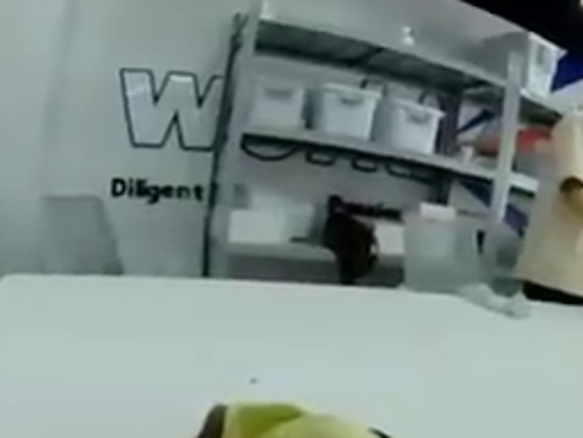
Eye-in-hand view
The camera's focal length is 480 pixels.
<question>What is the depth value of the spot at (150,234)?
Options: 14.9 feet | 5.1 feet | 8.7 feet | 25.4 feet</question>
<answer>8.7 feet</answer>
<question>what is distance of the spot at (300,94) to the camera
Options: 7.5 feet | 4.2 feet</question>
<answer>7.5 feet</answer>
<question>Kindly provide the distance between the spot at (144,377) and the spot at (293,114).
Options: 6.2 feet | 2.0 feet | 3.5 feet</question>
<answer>6.2 feet</answer>
